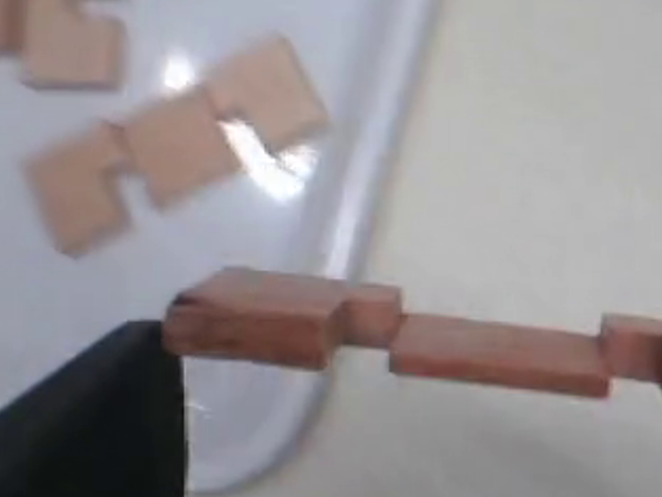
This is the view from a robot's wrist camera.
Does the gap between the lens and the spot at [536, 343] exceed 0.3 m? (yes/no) No.
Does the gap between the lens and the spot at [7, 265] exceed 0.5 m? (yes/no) No.
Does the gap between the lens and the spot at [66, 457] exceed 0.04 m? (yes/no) Yes.
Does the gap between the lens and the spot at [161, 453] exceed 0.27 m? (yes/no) No.
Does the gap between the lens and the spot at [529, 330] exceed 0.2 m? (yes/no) No.
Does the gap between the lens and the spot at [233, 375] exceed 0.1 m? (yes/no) Yes.
